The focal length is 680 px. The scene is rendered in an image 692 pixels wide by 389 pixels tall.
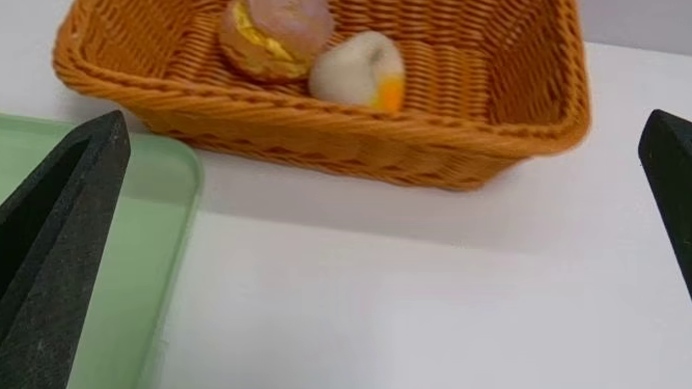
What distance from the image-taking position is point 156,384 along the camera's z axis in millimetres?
343

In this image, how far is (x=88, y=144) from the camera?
104 mm

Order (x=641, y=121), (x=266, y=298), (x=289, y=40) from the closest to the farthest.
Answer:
(x=266, y=298), (x=289, y=40), (x=641, y=121)

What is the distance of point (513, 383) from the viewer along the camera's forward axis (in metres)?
0.359

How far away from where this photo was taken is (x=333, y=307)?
377 mm

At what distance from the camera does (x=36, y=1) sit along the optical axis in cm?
50.8

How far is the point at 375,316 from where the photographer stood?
375 mm

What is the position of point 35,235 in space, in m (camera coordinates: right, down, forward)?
(-0.042, 0.006, 0.089)

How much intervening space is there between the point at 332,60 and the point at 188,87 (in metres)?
0.107

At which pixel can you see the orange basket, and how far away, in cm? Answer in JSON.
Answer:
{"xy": [330, 132], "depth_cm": 34.7}

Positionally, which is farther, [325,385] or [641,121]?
[641,121]

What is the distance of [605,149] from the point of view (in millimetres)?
466

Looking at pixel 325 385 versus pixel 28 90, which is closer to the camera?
pixel 325 385

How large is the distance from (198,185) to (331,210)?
0.271ft

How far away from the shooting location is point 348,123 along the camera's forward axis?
13.46 inches

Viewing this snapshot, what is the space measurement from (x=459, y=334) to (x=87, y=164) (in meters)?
0.303

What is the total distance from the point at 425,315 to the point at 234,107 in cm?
15.5

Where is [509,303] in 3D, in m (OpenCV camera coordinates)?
(0.092, 0.061, 0.388)
